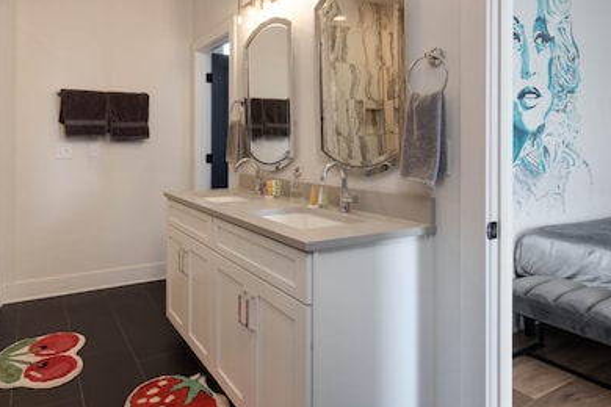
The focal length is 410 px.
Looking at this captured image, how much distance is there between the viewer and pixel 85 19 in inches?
119

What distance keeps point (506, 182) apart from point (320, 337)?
765mm

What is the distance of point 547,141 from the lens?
10.2 feet

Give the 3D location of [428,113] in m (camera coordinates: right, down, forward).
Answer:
(0.42, -0.33, 1.51)

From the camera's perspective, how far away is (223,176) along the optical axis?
152 inches

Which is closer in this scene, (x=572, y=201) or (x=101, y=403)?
(x=101, y=403)

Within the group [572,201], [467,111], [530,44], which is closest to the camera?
[467,111]

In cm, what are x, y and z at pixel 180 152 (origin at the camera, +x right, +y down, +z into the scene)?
(-116, -48, 368)

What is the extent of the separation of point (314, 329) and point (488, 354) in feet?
1.85

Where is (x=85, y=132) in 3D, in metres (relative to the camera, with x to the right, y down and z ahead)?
(-1.77, -0.57, 3.07)

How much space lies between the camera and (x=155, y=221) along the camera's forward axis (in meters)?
3.59

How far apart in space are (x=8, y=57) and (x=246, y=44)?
6.01 ft

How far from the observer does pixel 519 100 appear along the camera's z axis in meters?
2.85

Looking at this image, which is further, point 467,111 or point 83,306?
point 83,306

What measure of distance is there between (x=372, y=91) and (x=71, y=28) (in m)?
2.61

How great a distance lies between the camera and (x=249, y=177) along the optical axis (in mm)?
2824

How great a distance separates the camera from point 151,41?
3.36m

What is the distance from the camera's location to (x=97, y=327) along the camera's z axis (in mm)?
2647

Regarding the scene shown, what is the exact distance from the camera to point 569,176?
3.33 meters

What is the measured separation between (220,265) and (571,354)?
6.88 feet

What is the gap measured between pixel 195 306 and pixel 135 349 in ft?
1.86

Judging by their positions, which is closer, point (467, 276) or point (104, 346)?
point (467, 276)

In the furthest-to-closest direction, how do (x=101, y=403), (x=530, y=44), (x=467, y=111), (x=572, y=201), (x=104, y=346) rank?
(x=572, y=201) > (x=530, y=44) > (x=104, y=346) > (x=101, y=403) > (x=467, y=111)
